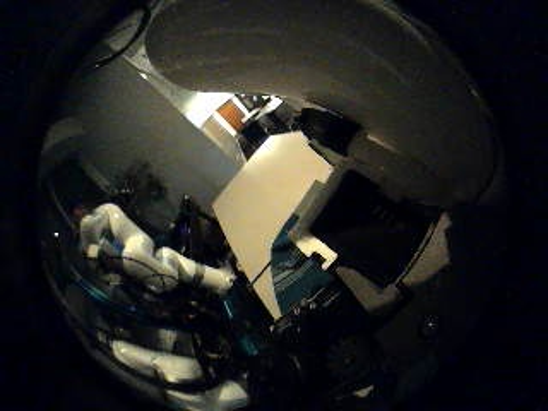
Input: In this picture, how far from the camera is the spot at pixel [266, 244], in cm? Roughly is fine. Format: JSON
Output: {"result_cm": 47}
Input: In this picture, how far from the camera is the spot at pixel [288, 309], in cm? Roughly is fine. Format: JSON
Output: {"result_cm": 27}
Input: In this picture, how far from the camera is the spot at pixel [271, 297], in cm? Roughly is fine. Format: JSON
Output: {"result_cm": 34}
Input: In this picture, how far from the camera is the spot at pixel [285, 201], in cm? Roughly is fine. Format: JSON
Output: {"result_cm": 55}
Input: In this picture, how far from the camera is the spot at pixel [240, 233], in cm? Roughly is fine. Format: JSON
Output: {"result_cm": 60}
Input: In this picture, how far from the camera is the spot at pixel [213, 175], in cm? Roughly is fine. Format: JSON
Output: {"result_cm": 195}
